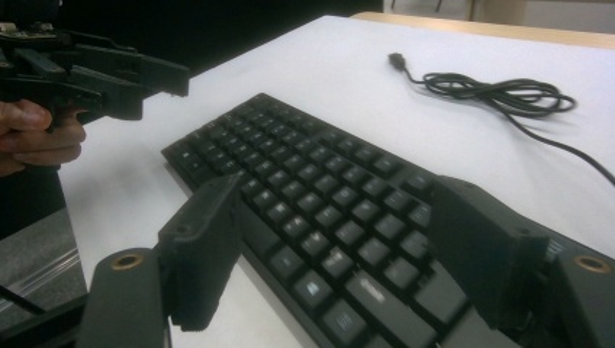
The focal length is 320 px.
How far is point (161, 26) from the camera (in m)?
0.507
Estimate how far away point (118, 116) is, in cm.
19.5
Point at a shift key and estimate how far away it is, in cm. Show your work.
Location: (408, 329)
Edges: (380, 323), (400, 302)
Apparent size = √((400 - 380)² + (323 - 302)²) = 29 px
Actual size ≈ 1.4 cm
Distance = focal length × actual size / apparent size = 320 × 1.4 / 29 = 15.4 cm
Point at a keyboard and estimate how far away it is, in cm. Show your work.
Location: (335, 196)
Edges: (278, 296), (431, 173)
Apparent size = √((431 - 278)² + (296 - 173)²) = 196 px
Actual size ≈ 12.3 cm
Distance = focal length × actual size / apparent size = 320 × 12.3 / 196 = 20.1 cm
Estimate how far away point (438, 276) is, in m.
0.157
